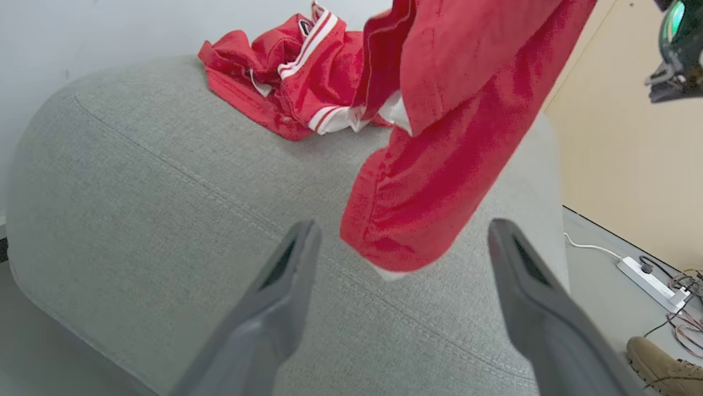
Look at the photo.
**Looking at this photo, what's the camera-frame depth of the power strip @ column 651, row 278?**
about 1.247 metres

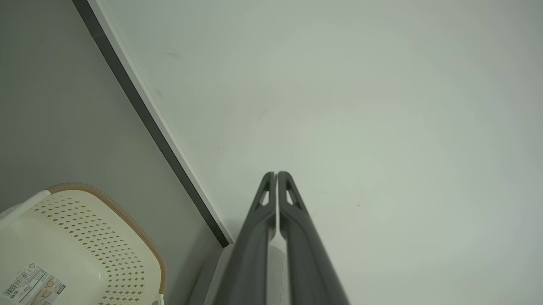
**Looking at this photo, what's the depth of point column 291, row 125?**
about 0.593 metres

